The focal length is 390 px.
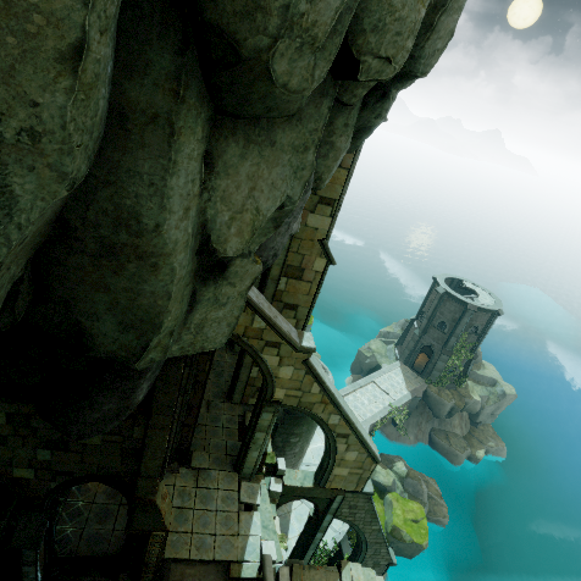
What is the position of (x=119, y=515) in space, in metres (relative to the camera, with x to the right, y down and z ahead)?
(-6.43, 8.37, 15.08)

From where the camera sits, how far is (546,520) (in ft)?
152

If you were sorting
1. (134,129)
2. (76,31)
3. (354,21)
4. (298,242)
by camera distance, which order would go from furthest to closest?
(298,242), (354,21), (134,129), (76,31)

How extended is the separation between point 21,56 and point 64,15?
1.34 feet

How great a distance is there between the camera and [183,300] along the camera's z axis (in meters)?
6.19

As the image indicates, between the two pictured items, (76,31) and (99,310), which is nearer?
(76,31)

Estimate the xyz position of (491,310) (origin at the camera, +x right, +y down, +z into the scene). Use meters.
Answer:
(19.53, 1.85, 38.59)

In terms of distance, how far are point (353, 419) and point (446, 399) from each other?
27.1 metres

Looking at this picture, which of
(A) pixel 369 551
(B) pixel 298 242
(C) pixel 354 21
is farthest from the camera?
(A) pixel 369 551

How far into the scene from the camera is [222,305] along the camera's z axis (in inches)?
281

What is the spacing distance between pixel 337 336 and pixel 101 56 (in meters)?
56.0

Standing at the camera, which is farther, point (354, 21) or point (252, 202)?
point (252, 202)

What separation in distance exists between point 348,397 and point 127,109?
3569 centimetres

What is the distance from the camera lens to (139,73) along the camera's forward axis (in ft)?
12.5

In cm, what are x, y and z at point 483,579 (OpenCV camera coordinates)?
(1730, 2573, 3707)

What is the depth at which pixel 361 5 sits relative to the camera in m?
4.50

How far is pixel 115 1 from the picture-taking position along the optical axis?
9.33 feet

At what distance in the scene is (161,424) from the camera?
33.1 feet

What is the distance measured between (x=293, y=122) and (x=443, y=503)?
38633 millimetres

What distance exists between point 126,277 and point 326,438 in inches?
569

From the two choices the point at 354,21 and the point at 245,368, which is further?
the point at 245,368

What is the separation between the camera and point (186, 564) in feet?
47.4

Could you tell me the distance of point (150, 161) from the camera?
4.28 m
